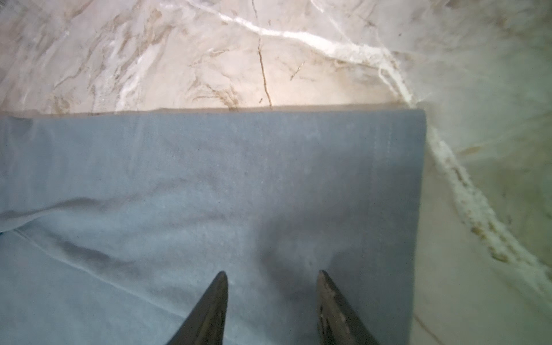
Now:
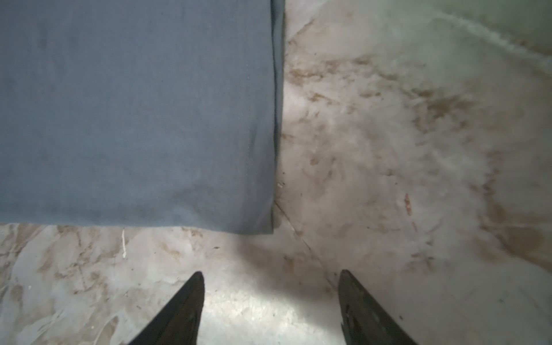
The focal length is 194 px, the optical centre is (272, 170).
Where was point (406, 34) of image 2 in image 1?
out of view
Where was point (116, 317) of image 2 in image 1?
out of view
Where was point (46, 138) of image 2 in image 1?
[95, 301]
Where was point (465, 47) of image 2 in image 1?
out of view
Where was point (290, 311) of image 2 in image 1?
out of view
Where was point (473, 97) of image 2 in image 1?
out of view
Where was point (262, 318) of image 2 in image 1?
out of view
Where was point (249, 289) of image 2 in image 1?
out of view
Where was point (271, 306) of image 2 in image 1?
out of view
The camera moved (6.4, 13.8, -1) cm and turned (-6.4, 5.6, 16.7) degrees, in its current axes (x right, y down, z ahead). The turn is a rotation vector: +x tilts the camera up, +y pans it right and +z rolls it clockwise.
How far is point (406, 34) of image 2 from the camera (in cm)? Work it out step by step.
Match in image 1: out of view, so can't triangulate
Depth ≈ 9.3 cm
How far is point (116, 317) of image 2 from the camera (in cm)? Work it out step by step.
Match in image 1: out of view, so can't triangulate
Depth ≈ 13.5 cm
